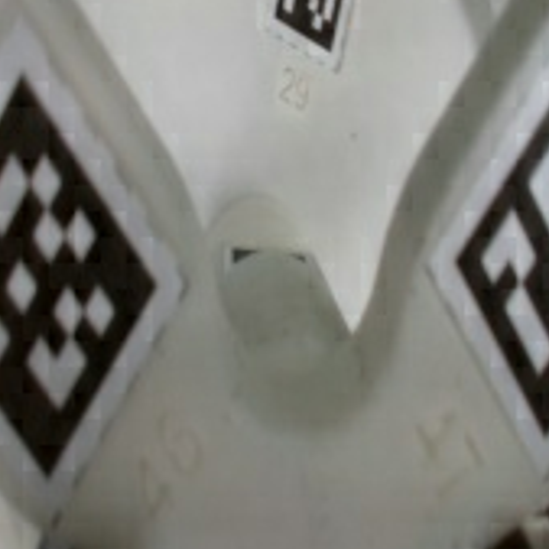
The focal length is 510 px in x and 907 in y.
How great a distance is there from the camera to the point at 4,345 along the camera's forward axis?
5.9 centimetres

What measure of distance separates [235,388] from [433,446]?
0.03 meters

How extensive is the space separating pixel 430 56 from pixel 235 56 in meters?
0.06

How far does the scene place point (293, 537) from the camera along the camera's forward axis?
0.07 metres

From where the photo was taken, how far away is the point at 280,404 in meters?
0.07

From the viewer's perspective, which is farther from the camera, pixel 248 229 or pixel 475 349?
pixel 248 229

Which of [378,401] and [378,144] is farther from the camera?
[378,144]

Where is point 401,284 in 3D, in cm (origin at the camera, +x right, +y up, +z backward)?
(1.6, -0.1, -6.4)

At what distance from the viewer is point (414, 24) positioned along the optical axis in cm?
16.8

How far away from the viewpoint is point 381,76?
0.556 feet

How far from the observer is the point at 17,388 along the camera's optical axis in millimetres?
60

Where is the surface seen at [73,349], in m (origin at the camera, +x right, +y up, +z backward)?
(-0.024, -0.005, -0.060)

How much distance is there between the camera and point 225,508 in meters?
0.07

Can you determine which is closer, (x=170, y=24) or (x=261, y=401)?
(x=261, y=401)

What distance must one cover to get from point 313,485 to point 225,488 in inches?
0.45

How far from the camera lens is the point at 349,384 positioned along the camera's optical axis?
0.224 feet

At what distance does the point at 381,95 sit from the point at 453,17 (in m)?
0.03

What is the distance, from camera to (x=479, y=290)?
0.06 metres

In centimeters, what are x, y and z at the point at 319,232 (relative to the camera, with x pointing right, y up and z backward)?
(1.5, 0.8, -17.4)
